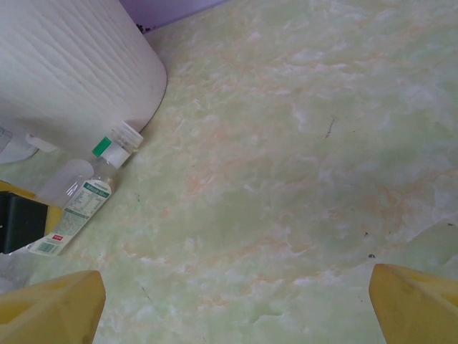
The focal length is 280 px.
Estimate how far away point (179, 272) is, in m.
0.29
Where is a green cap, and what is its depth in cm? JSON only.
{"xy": [102, 147], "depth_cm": 36.2}
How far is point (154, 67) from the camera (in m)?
0.42
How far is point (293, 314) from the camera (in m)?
0.23
